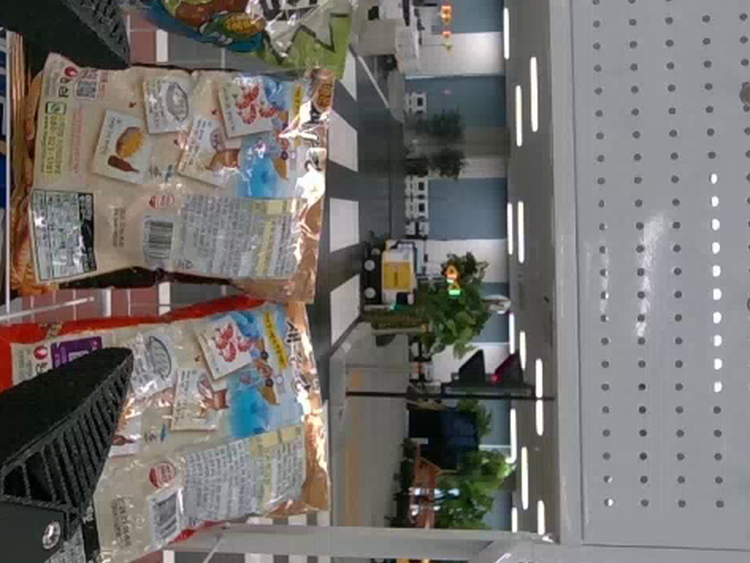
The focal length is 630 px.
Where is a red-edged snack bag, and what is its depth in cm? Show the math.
Location: (222, 432)
Edge pixels: (139, 317), (179, 537)
Span in pixels = √((179 − 139)² + (537 − 317)²) = 224 px
Physical span ≈ 14.3 cm
Distance from the camera = focal length × physical span ÷ span in pixels = 630 × 14.3 ÷ 224 = 40.2 cm
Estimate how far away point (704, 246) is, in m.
0.43
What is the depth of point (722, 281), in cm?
42.6
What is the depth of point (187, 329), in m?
0.41
